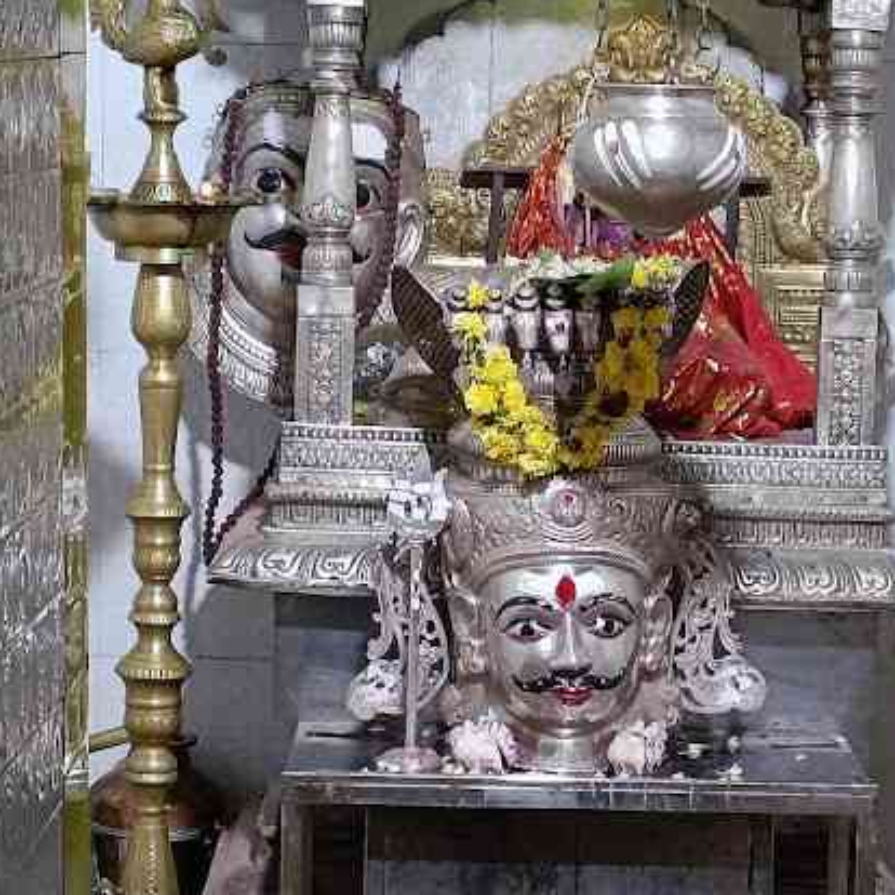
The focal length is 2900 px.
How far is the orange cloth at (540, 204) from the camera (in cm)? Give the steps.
Endpoints: (554, 137), (551, 255)
Real span: about 25.1 cm
Span in pixels = sqrt((554 - 551)^2 + (255 - 137)^2) = 118 px
Distance from the camera = focal length * real span / span in pixels = 2900 * 25.1 / 118 = 616.9 cm
